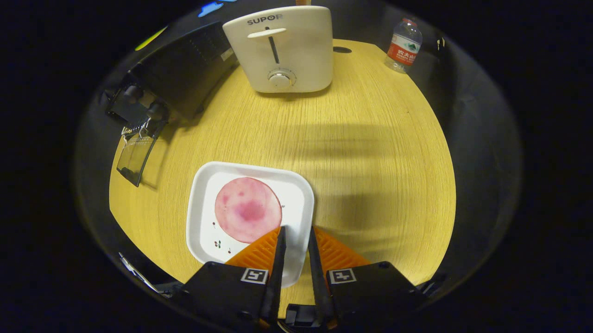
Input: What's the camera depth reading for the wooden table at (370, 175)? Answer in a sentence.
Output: From the lens, the wooden table at (370, 175) is about 0.158 m away.
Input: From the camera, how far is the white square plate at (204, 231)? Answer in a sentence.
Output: The distance from the camera to the white square plate at (204, 231) is 0.154 m.
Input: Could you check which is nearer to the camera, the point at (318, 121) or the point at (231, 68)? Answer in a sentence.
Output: The point at (318, 121) and the point at (231, 68) differ in depth, and the closer of them is the point at (318, 121).
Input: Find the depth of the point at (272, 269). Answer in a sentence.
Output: Relative to the camera, the point at (272, 269) sits at a depth of 0.075 m.
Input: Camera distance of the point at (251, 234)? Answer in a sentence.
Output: Along the camera's viewing axis, the point at (251, 234) is 0.147 m out.
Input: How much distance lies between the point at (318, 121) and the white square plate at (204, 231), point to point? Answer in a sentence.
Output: The direct distance between the point at (318, 121) and the white square plate at (204, 231) works out to 0.224 m.
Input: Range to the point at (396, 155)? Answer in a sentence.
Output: The distance from the camera to the point at (396, 155) is 0.162 m.
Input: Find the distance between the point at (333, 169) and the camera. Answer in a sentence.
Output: The distance between the lens and the point at (333, 169) is 0.165 m.
